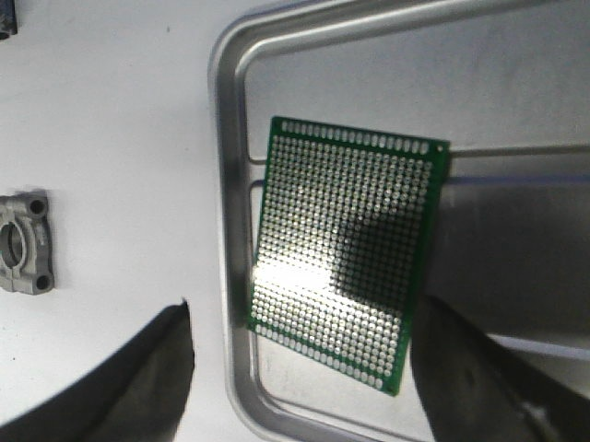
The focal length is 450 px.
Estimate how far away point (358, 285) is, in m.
0.145
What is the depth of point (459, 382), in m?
0.087
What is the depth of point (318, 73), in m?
0.145
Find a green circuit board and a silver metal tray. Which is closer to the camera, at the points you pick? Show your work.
Green circuit board: at (351, 195), depth ≈ 14.3 cm
Silver metal tray: at (484, 75), depth ≈ 12.0 cm
Comparison: 12.0 < 14.3
Answer: silver metal tray
